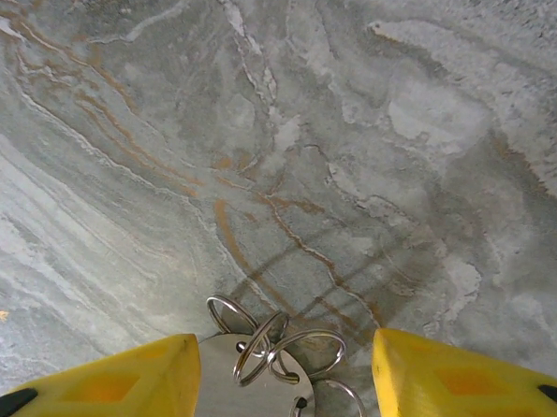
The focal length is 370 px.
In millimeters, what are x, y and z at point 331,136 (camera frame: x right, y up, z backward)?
(14, 19, -95)

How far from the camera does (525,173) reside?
0.296ft

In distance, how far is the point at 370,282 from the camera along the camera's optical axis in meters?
0.102

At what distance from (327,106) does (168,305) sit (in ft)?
0.247

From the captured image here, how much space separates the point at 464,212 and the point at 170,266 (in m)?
0.084

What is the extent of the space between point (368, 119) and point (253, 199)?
37 millimetres

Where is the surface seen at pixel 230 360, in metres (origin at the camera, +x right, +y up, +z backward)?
(-0.015, -0.047, -0.112)

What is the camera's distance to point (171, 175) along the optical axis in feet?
0.340

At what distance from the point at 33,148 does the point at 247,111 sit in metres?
0.066

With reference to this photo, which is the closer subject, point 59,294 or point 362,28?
point 362,28

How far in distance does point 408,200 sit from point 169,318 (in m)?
0.079

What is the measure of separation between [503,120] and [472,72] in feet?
0.046

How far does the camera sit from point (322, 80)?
93 millimetres

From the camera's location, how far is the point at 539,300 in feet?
0.315

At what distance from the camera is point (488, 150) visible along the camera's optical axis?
0.090 meters

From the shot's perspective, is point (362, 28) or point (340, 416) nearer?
point (362, 28)

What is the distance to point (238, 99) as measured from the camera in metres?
0.097

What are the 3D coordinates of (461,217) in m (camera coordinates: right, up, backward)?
(0.048, -0.002, -0.095)

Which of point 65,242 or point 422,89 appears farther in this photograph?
point 65,242

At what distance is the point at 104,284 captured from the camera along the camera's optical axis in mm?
114

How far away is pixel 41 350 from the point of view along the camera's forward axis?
12.3cm
